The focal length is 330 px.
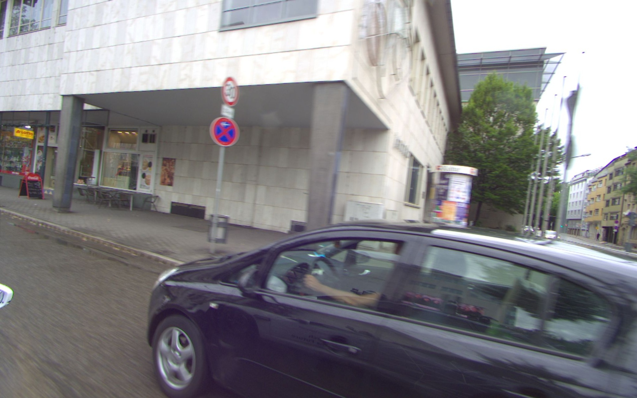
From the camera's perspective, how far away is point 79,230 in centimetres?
872

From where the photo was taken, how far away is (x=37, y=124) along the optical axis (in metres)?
17.7

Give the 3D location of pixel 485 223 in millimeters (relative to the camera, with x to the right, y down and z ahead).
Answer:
(15969, 1396, 31637)

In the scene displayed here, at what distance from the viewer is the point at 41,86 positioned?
1455 cm

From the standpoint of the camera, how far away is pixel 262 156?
40.8 feet

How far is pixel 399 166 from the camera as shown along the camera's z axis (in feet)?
39.2

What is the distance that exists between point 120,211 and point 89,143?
8.23m

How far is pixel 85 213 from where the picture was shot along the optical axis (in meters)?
11.9

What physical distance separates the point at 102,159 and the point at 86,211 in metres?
5.14

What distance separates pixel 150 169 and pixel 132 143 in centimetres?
308

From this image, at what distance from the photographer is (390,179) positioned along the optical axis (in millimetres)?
11075

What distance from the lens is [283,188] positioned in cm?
1197

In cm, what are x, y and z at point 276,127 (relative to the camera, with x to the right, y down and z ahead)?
(-159, -284, 1200)

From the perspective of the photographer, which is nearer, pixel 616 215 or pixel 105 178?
pixel 105 178

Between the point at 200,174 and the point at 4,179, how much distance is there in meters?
14.5

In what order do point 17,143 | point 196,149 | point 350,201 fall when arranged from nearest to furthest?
point 350,201 → point 196,149 → point 17,143

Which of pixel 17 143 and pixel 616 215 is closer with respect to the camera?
pixel 17 143

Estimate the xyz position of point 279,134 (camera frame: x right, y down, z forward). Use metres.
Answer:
(-1.48, -2.62, 12.10)

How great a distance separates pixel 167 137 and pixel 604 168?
95178 millimetres

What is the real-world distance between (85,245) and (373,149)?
8154 mm

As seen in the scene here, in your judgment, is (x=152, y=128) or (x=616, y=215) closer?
(x=152, y=128)

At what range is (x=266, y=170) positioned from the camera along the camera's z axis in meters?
12.3

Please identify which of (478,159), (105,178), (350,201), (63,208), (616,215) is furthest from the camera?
(616,215)
